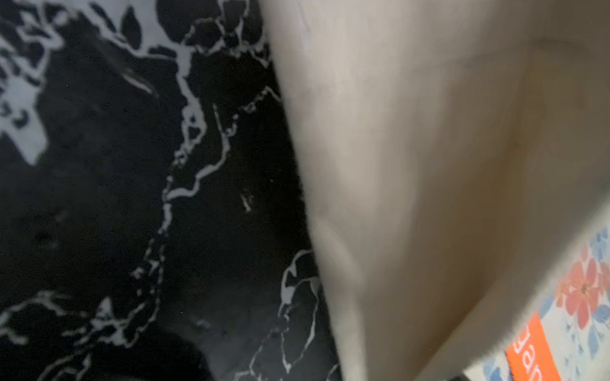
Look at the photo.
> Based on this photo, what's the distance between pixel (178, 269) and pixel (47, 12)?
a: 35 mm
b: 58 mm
b
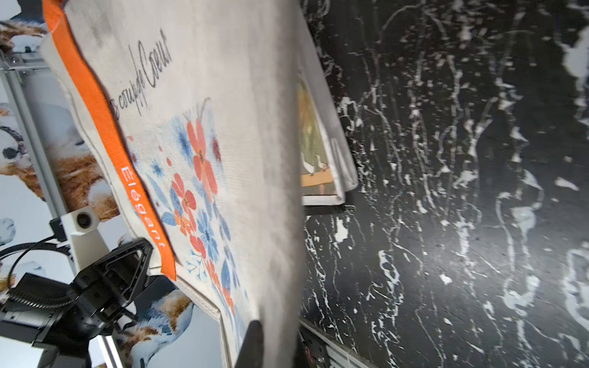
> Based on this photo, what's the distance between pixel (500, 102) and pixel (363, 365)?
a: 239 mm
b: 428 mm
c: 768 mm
b
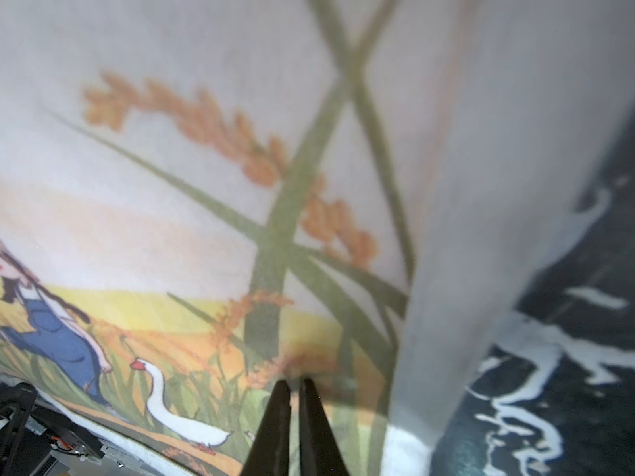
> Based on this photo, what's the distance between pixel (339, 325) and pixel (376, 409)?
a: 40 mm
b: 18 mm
a
